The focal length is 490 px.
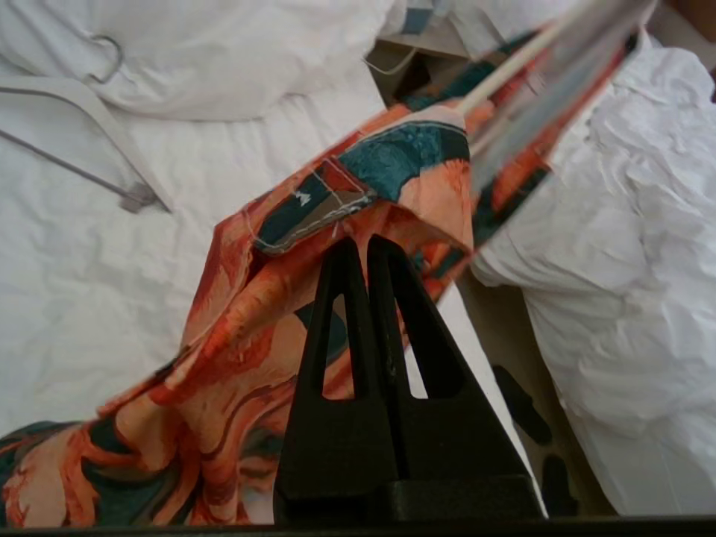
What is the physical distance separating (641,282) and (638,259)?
0.054 meters

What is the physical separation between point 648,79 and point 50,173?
1594 mm

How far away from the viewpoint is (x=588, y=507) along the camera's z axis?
144.3 centimetres

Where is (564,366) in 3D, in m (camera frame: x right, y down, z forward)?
(0.519, 0.249, 1.262)

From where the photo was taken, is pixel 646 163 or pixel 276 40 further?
pixel 646 163

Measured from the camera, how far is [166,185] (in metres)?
0.816

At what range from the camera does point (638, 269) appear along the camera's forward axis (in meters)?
1.110

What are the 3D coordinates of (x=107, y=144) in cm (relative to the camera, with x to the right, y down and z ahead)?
(-43.2, -21.5, 80.5)

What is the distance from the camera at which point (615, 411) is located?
109.2 centimetres

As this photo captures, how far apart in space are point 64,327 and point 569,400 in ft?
3.612

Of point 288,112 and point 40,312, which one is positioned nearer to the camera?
point 40,312

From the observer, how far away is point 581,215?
1.207 meters

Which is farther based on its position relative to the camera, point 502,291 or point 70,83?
point 502,291

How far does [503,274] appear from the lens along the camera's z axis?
1376 mm

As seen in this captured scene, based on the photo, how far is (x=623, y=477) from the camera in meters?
1.137

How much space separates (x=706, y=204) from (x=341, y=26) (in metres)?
0.918

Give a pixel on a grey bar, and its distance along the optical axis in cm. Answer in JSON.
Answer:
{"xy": [42, 154], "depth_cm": 74.7}

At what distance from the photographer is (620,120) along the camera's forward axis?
131.9 cm
